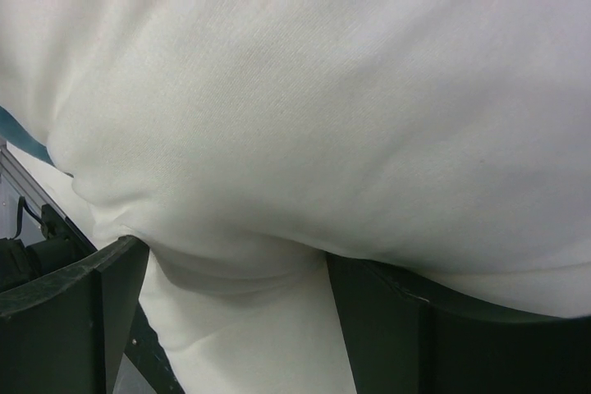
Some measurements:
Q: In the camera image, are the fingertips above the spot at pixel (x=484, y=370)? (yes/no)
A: Yes.
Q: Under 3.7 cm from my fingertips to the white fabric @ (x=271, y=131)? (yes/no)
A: No.
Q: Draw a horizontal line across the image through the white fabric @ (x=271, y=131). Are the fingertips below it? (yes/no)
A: Yes.
